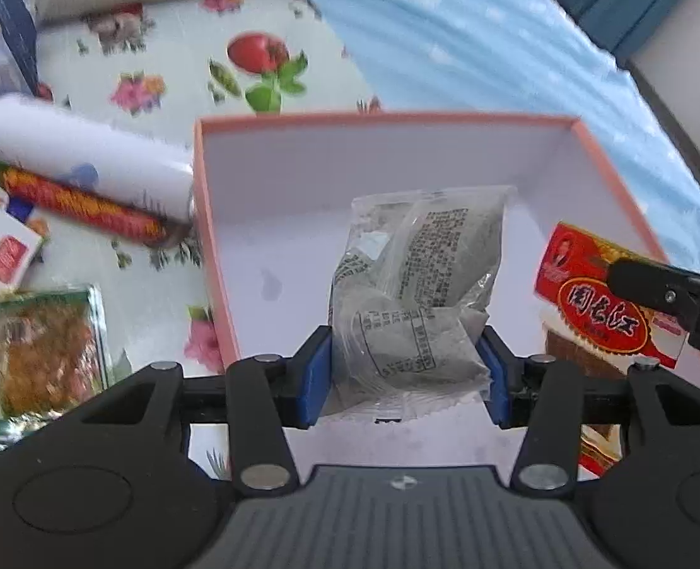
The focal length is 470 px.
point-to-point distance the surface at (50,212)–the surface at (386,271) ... 31.6cm
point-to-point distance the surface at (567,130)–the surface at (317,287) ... 26.6cm
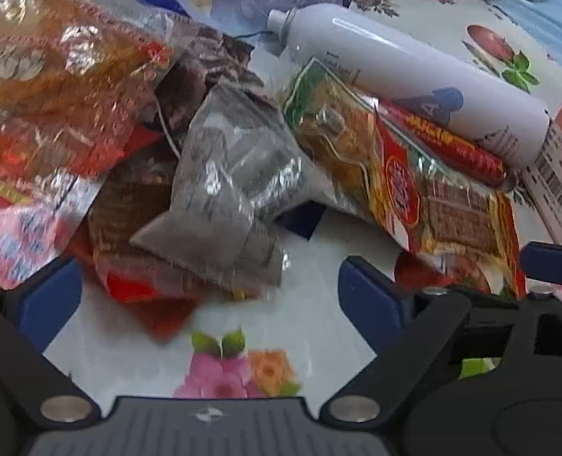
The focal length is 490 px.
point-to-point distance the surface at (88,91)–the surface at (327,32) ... 18.4cm
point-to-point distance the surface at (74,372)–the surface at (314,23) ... 27.6cm
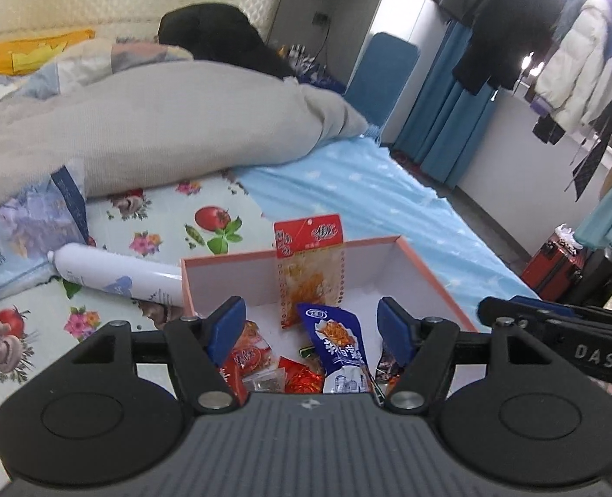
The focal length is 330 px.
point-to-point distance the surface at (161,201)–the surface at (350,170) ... 51.8cm
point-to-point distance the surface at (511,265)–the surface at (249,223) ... 195.3cm
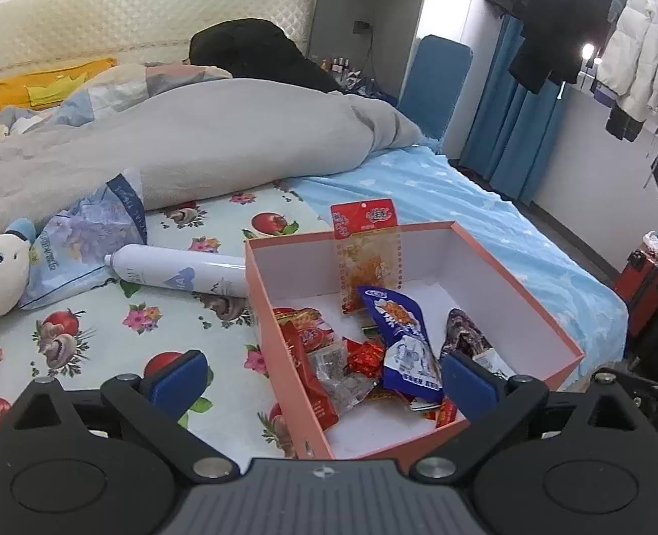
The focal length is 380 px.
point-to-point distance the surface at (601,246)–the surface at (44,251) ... 258.7cm
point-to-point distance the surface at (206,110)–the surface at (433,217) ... 59.8cm
